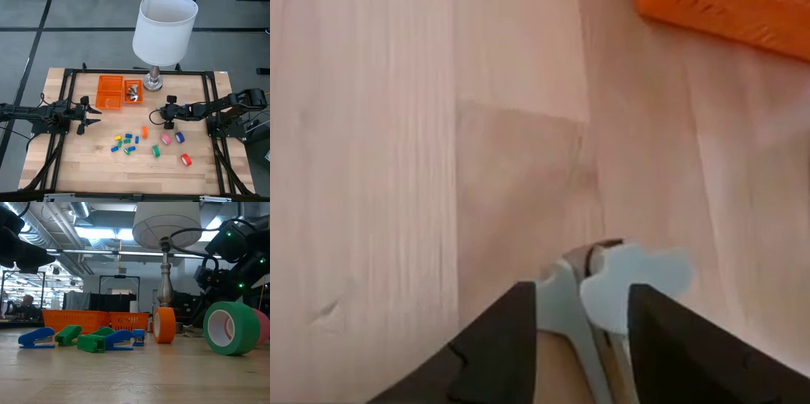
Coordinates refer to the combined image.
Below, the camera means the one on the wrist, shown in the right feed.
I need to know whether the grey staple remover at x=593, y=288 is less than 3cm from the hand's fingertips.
Yes.

